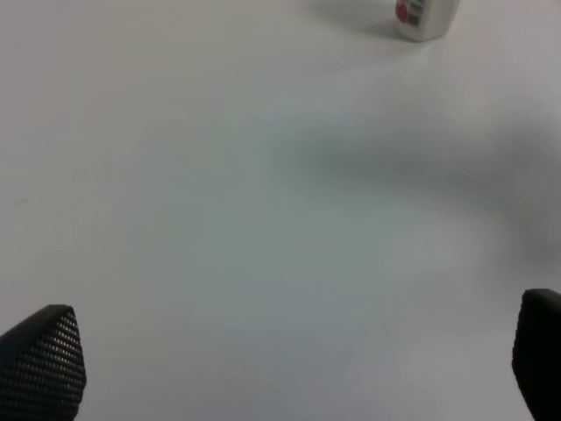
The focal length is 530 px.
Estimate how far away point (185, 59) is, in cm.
52.0
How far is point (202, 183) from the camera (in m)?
0.44
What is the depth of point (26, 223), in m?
0.42
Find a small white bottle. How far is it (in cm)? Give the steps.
Position in the image: (423, 15)
Edges: (395, 21), (452, 21)
Size in pixels = 452 - 395 = 57 px
Physical size ~ 5.5 cm
Depth = focal length * physical size / size in pixels = 530 * 5.5 / 57 = 51.1 cm
